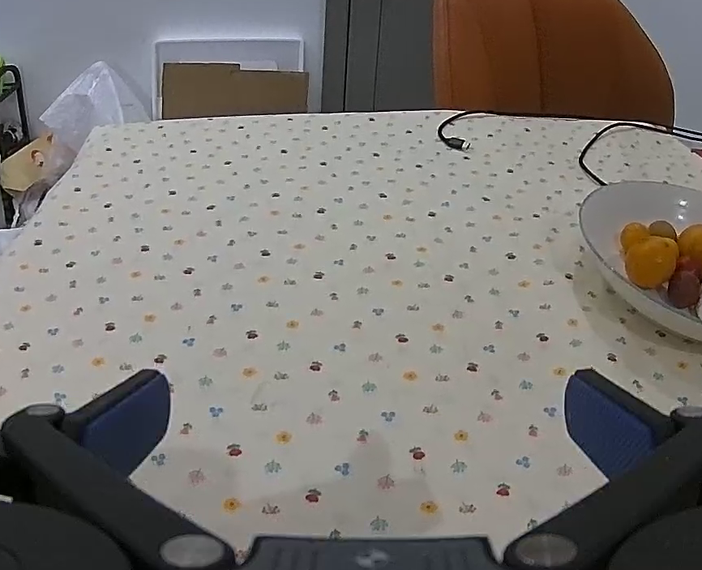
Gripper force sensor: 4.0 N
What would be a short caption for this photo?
Gripper facing a mostly clear table

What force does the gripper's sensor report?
4.0 N

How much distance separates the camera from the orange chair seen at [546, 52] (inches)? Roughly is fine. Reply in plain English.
Approximately 33 inches.

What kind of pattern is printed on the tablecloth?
Small scattered colorful flowers

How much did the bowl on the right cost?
The photo can't tell

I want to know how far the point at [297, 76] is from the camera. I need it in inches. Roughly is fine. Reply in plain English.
It's 68 inches away.

